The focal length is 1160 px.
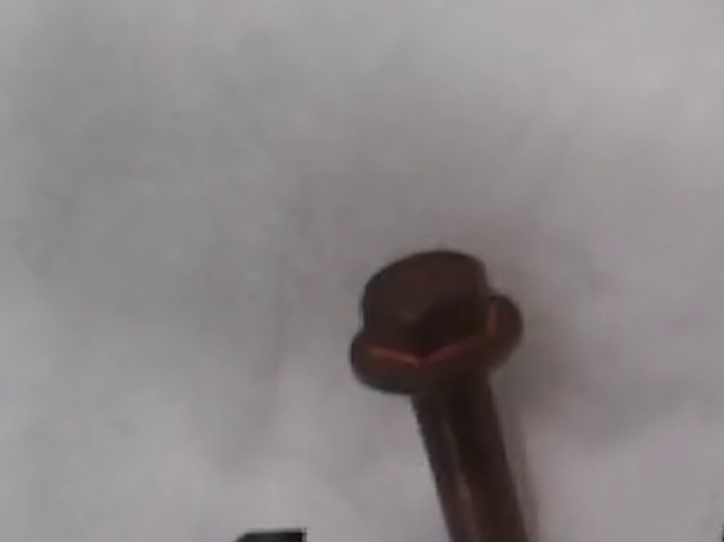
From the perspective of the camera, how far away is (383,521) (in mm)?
153

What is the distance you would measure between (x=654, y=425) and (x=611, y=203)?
0.03 meters

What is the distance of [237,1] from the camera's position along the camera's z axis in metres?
0.13

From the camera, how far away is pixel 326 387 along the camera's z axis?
5.72 inches

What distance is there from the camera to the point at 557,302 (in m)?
0.14

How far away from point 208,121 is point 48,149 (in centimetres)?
1.7

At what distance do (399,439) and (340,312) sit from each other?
0.02m

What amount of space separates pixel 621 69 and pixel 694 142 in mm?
13

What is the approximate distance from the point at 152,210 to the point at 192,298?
0.01m

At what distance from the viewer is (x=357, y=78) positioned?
133 millimetres

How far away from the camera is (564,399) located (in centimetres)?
15.0

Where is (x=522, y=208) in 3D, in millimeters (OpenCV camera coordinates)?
(19, -8, 140)

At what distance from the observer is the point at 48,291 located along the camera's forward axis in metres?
0.14

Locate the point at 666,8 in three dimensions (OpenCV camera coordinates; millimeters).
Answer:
(35, -31, 133)

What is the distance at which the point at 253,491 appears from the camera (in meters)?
0.15

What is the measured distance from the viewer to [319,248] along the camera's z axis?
140 mm

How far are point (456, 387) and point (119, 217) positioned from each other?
4.4 cm

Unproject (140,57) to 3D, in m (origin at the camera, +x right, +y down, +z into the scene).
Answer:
(-0.023, -0.023, 0.130)
